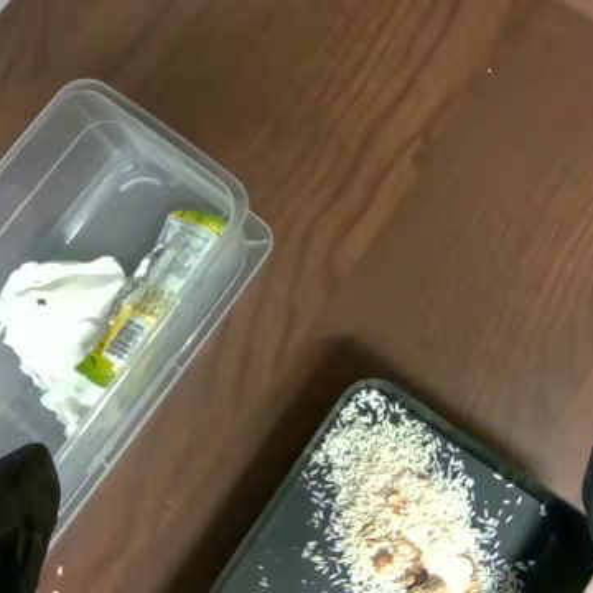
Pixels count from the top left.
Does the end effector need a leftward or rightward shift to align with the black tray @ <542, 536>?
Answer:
right
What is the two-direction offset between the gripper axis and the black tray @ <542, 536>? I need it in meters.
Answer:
0.158 m to the right / 0.229 m down
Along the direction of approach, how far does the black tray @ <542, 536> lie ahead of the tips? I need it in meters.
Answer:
~0.190 m
